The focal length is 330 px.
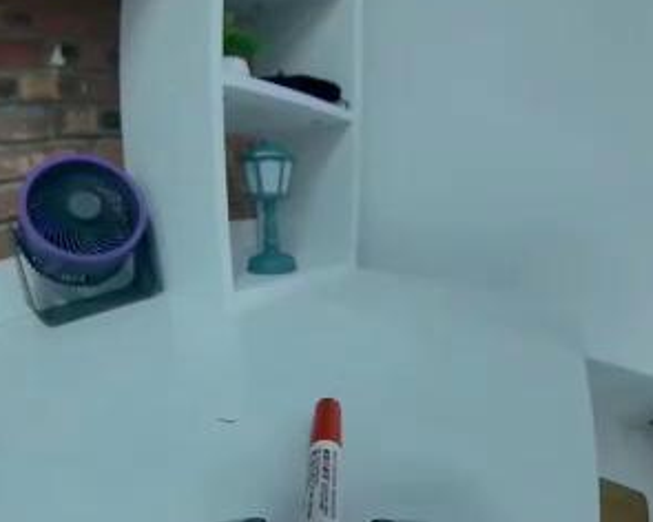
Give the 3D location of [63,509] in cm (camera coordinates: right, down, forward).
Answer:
(-12.2, 10.4, 9.8)

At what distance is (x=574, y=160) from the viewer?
52.0cm

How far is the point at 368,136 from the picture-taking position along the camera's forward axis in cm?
70.6

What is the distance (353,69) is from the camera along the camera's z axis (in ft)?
1.752

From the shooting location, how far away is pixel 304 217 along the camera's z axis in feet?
2.045

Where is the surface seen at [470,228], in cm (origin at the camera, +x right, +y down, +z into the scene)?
(27.1, -6.9, 62.8)

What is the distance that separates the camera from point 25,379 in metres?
0.203

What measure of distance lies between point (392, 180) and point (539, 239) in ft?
0.988

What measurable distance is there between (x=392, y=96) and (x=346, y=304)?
0.482m

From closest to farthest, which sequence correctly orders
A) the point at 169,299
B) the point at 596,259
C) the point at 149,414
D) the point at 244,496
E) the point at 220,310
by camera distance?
the point at 244,496 < the point at 149,414 < the point at 220,310 < the point at 169,299 < the point at 596,259

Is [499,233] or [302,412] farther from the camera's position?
[499,233]

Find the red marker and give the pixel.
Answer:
(317, 494)

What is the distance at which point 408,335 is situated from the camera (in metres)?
0.311

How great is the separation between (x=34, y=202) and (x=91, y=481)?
1.079ft

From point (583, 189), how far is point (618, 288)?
18.4 centimetres

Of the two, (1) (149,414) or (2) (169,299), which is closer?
(1) (149,414)

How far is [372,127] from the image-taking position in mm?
700

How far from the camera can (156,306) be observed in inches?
15.20
